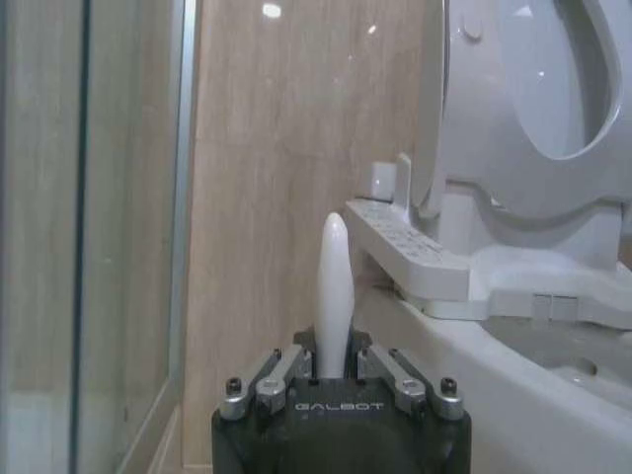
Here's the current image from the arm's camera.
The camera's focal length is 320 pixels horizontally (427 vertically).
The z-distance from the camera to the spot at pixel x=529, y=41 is 55.9 cm.
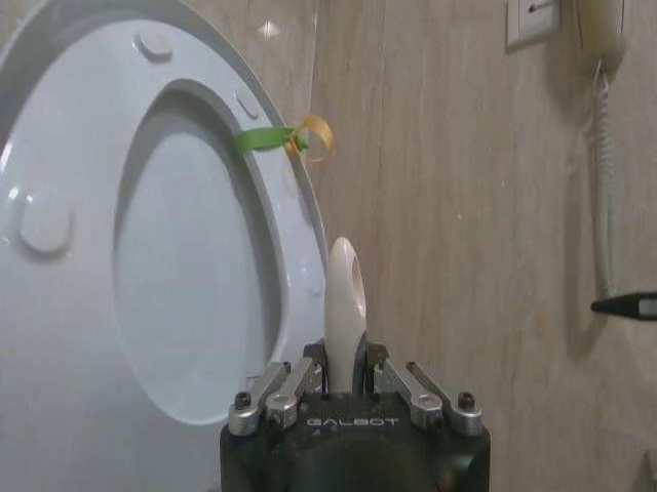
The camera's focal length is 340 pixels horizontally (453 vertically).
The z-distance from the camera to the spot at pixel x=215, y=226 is 45.3 cm.
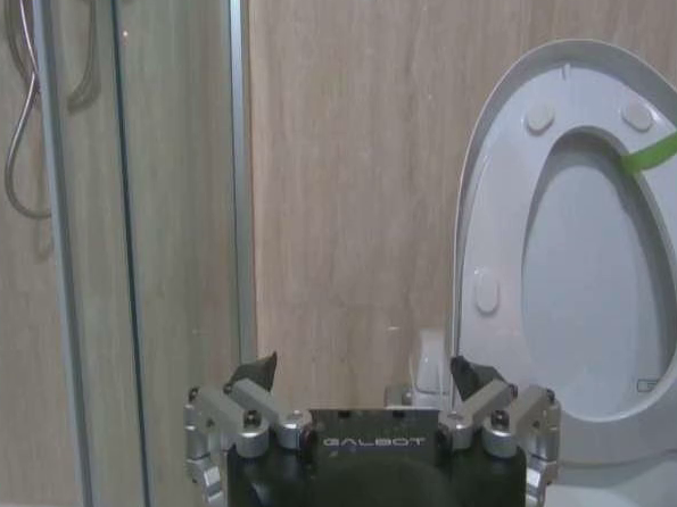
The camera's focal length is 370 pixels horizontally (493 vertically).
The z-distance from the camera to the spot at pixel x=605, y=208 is 54.1 cm.
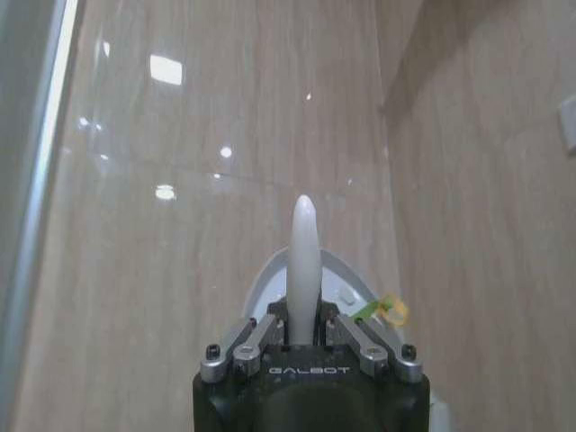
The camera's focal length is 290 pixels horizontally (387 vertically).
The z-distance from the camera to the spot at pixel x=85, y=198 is 76.1 cm.
